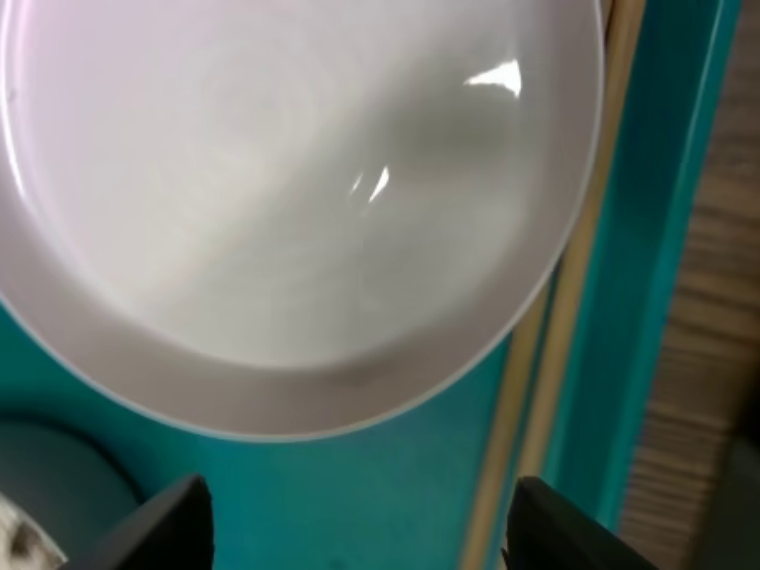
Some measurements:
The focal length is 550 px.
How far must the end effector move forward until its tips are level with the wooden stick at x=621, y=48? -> 7.7 centimeters
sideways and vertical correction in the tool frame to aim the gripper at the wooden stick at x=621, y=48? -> 6.5 centimeters right and 7.2 centimeters up
